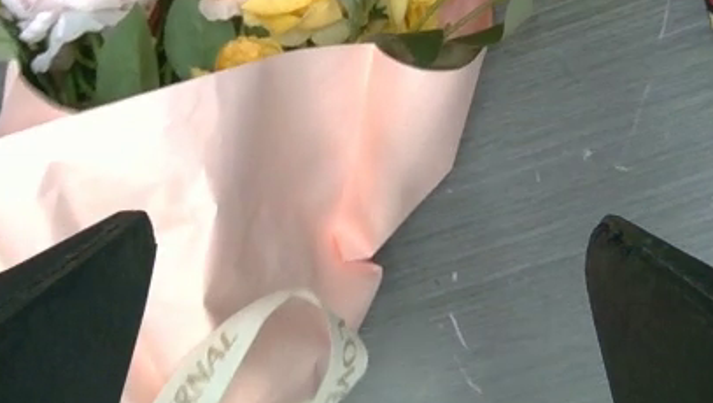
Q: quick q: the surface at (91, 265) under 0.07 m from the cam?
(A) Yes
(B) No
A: B
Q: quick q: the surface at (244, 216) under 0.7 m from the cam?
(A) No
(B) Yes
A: B
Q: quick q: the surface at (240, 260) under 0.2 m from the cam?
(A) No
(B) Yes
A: A
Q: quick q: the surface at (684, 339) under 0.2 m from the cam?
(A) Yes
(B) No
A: A
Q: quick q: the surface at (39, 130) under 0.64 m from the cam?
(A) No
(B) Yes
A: B
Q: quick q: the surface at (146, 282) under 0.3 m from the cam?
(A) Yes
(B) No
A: A
